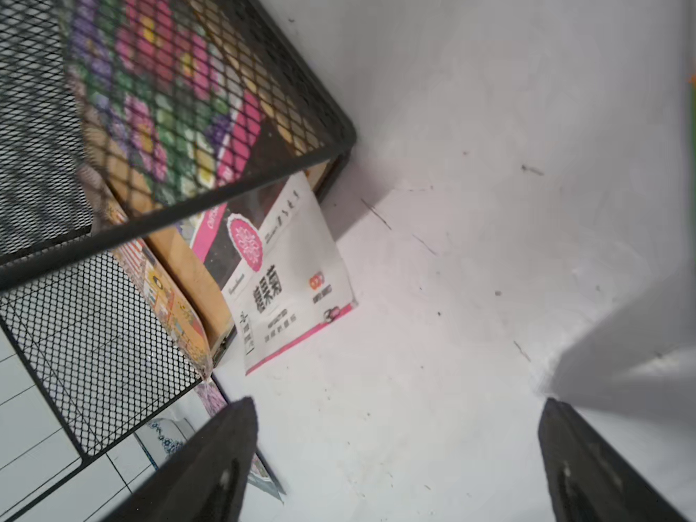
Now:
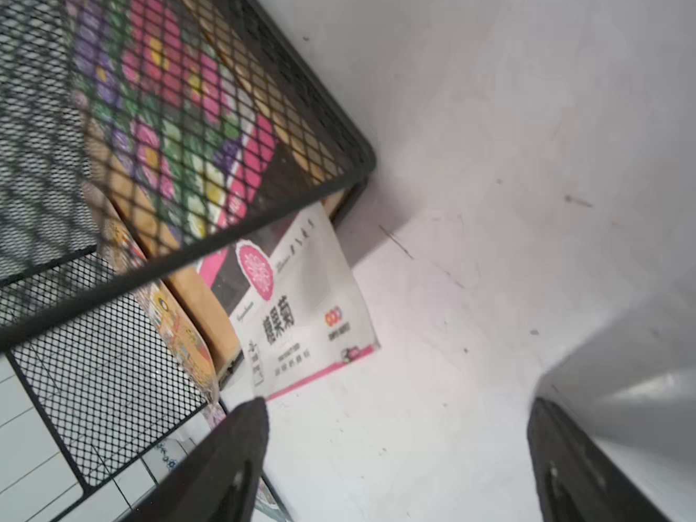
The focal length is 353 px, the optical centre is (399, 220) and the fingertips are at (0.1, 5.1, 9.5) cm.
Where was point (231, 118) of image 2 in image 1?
[220, 93]
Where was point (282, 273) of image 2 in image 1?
[270, 244]
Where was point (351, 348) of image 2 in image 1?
[332, 309]
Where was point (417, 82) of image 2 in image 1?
[392, 64]
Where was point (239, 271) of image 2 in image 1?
[230, 244]
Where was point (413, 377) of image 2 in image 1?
[393, 340]
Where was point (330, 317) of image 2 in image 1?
[314, 281]
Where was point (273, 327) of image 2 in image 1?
[262, 296]
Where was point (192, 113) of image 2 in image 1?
[184, 88]
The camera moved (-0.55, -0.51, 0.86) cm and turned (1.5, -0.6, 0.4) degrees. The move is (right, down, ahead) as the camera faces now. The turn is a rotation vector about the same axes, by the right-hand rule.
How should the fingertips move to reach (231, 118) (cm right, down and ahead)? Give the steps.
Same point in image 1: (220, 93)
Lens distortion: small, but non-square pixels can throw off triangulation
Depth ≈ 10.3 cm
Right of the camera ≈ -4.9 cm
Down from the camera ≈ -2.8 cm
From the fingertips = (right, down, depth) - fingertips = (-4.9, -2.8, 10.3) - (0.1, 5.1, 9.5) = (-5.0, -7.9, 0.8) cm
Would the fingertips close on that exact spot? no
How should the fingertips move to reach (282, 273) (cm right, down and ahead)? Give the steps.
Same point in image 1: (270, 244)
Lens distortion: small, but non-square pixels can throw off triangulation
Depth ≈ 11.9 cm
Right of the camera ≈ -4.0 cm
Down from the camera ≈ 1.6 cm
From the fingertips = (right, down, depth) - fingertips = (-4.0, 1.6, 11.9) - (0.1, 5.1, 9.5) = (-4.1, -3.5, 2.4) cm
Would the fingertips close on that exact spot? no
